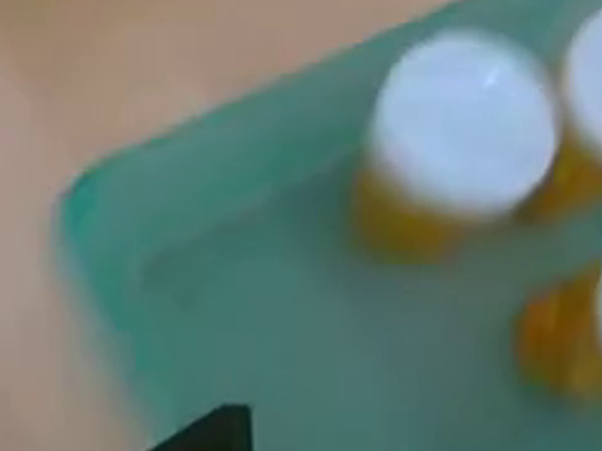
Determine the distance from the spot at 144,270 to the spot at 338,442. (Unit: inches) 3.0 in
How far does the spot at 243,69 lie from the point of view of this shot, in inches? 10.5 in
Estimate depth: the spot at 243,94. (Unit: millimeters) 265 mm
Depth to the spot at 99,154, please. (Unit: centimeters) 25.3 cm
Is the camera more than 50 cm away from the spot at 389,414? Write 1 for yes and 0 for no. 0
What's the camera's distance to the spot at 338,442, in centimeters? 23.8 cm
